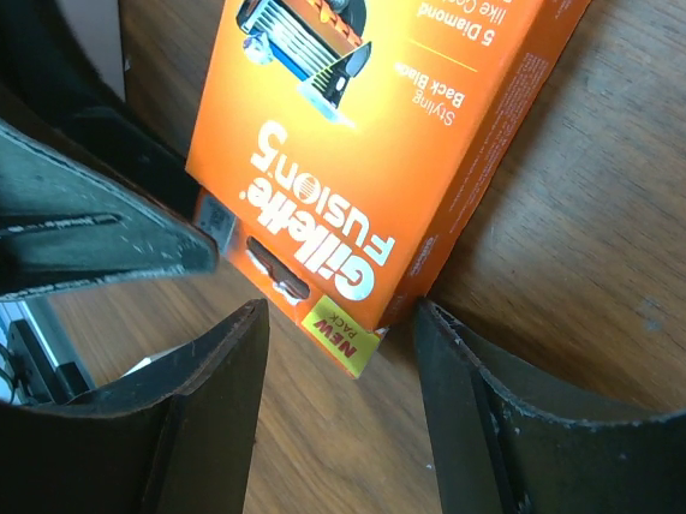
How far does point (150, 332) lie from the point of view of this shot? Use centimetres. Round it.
27
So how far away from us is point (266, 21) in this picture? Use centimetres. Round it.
14
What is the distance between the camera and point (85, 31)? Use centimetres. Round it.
22
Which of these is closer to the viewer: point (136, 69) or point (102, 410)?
point (102, 410)
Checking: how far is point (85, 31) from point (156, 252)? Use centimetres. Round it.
14
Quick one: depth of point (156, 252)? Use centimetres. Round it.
16
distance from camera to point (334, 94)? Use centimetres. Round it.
13
